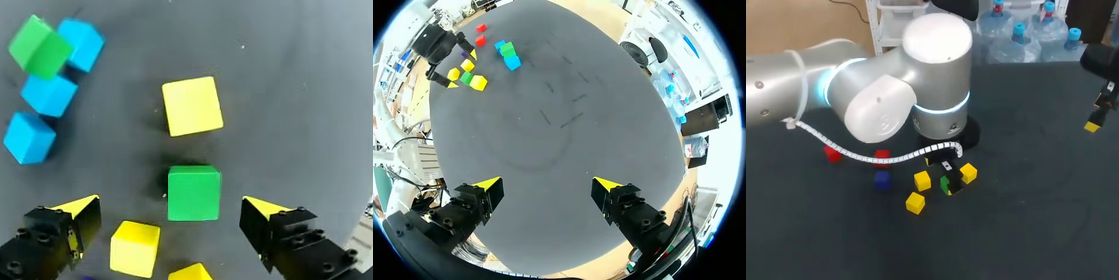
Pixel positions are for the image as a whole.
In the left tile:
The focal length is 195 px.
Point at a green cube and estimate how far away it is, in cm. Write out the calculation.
Position in the image: (193, 193)
Opposite edges: (167, 193), (220, 193)
Size in pixels = 220 - 167 = 53 px
Physical size: about 3.0 cm
Distance = focal length * physical size / size in pixels = 195 * 3.0 / 53 = 11.0 cm
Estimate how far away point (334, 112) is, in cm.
13.0
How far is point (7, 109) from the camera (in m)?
0.15
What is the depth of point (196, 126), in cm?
10.7
